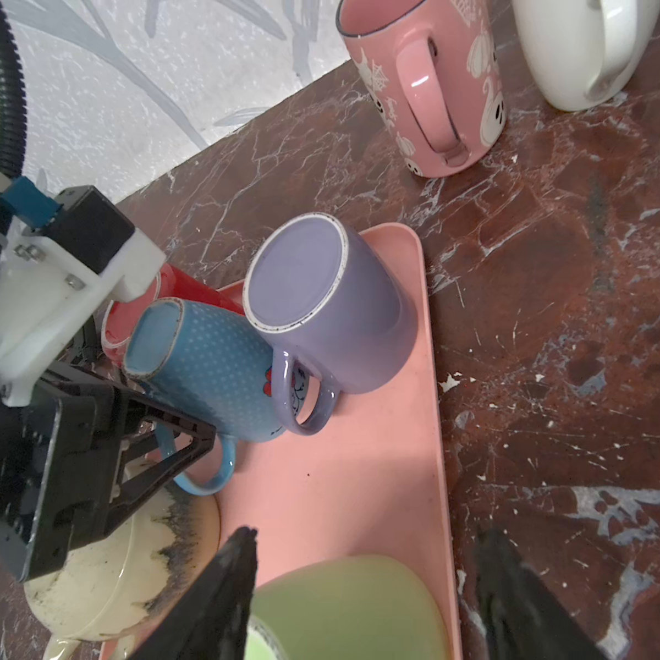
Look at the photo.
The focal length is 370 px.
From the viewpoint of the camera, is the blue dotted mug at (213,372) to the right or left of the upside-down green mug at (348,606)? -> Left
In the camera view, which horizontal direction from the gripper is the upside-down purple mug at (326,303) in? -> Left
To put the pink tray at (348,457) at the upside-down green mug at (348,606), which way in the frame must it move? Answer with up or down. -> Down
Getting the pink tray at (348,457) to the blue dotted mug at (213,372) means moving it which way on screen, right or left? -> Left
